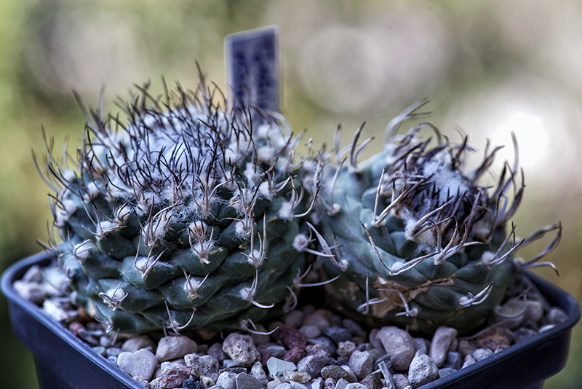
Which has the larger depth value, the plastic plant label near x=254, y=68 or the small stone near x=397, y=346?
Farther: the plastic plant label
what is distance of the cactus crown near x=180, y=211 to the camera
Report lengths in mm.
Maybe 146 mm.
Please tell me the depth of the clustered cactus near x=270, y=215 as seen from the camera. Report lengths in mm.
Looks like 150 mm.
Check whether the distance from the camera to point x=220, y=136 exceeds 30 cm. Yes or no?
no
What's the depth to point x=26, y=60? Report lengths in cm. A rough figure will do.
The depth is 23 cm.
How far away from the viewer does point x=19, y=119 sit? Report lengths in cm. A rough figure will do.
It's about 23 cm away.
